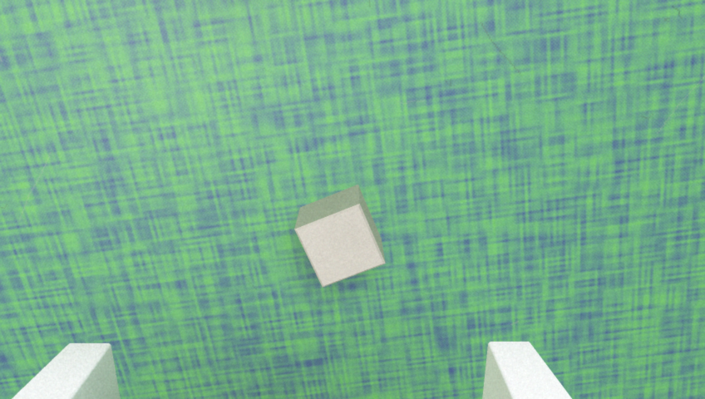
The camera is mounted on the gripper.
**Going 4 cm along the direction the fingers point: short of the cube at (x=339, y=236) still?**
Yes

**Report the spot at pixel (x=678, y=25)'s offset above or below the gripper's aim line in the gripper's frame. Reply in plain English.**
Estimate: 7.7 cm up.

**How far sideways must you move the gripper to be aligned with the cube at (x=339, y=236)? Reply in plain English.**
Roughly 0.7 cm to the right.

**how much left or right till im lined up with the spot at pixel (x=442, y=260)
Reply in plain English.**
Looks like 5.7 cm to the right.

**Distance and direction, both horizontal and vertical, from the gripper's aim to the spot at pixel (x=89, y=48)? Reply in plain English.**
The offset is 9.8 cm to the left and 6.7 cm up.

